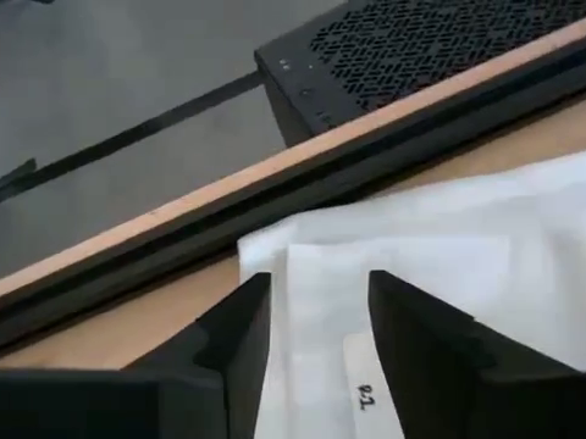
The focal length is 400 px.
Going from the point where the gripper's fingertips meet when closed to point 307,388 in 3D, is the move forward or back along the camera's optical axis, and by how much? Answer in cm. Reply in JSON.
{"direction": "forward", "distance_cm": 4.3}

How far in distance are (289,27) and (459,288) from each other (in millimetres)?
1461

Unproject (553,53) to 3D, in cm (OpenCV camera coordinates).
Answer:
(11.6, -7.4, 17.7)

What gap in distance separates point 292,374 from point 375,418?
35 mm

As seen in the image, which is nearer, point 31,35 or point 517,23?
point 517,23

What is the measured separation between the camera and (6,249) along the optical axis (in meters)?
1.23

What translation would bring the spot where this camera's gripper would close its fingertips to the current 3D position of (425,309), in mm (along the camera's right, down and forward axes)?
(19, -2, -29)

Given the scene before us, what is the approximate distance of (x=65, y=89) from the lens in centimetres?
154.0

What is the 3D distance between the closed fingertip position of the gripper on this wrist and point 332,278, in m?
0.06

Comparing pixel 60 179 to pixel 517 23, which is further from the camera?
pixel 60 179

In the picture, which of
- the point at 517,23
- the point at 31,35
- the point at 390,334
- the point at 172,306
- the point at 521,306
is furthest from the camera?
the point at 31,35

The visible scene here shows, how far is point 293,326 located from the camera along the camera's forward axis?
16.4cm

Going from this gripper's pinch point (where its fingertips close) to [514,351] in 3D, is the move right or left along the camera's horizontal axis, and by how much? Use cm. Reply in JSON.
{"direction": "right", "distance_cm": 2.8}

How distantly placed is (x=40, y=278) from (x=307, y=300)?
12.0 centimetres

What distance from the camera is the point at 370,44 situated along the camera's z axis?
51.9cm

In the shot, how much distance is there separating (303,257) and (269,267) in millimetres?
16

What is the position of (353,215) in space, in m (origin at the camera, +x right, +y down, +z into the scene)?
(0.027, -0.002, 0.179)

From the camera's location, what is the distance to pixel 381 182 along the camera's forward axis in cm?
18.4

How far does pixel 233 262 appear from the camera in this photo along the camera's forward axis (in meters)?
0.18

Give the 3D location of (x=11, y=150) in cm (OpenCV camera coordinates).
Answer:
(-105.0, -25.7, 144.2)

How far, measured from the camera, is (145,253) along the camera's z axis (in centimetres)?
17.3

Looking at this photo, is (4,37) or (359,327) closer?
(359,327)

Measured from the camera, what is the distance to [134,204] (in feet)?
3.97

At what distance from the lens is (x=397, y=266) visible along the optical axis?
16.7cm

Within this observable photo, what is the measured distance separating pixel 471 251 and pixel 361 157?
60mm

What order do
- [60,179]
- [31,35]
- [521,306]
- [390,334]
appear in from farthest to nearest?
[31,35], [60,179], [521,306], [390,334]

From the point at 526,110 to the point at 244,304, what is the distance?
0.16m
